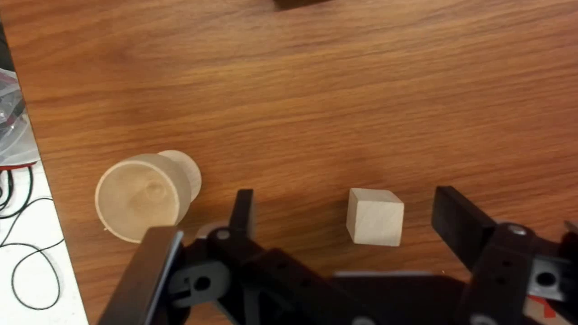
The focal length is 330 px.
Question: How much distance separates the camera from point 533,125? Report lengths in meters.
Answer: 0.228

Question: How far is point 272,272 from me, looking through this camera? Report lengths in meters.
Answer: 0.087

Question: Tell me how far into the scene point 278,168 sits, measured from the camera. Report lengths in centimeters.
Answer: 23.8

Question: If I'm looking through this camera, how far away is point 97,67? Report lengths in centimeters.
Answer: 22.9

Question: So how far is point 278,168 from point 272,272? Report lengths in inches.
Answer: 6.0

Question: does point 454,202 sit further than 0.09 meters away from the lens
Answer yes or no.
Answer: Yes.

